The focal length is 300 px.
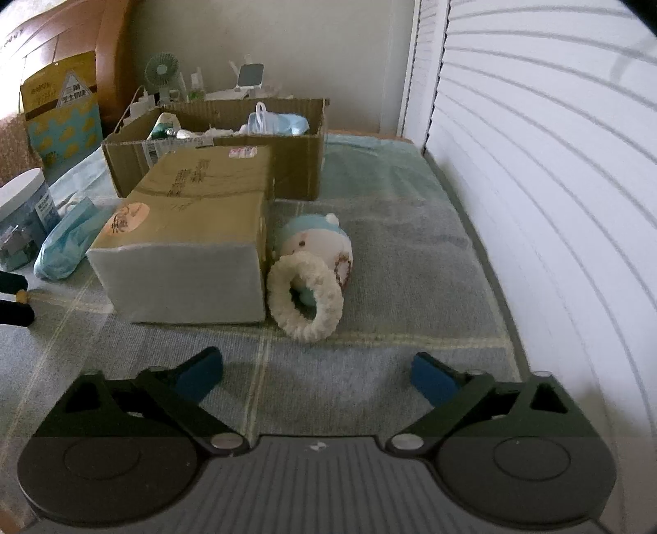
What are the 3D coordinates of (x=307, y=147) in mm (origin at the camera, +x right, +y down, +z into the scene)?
(-9, -110, 232)

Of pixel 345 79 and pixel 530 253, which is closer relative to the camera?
pixel 530 253

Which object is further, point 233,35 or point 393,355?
point 233,35

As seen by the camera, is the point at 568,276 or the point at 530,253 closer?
the point at 568,276

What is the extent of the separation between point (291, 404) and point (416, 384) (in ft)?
0.198

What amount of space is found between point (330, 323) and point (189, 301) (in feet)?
0.250

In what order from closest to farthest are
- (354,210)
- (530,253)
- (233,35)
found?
1. (530,253)
2. (354,210)
3. (233,35)

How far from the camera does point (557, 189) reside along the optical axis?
145mm

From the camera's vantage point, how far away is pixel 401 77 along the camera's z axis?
0.751 m

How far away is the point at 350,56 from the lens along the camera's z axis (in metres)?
0.741

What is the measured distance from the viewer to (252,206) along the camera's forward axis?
0.154 meters

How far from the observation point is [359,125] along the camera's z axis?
906 mm

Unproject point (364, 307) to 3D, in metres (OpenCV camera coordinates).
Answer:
(0.027, 0.015, 0.183)

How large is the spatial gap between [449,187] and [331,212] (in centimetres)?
18.3

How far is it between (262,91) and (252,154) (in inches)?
26.91

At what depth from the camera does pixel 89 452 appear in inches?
1.56

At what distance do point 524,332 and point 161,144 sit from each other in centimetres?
33.2

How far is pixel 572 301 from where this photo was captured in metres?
0.131

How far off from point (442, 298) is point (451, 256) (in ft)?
0.152

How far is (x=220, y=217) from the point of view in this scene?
0.145 m

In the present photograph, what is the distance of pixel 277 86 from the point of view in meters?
0.824

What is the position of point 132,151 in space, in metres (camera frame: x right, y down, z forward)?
(-0.180, -0.126, 0.235)

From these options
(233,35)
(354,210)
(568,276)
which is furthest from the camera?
(233,35)
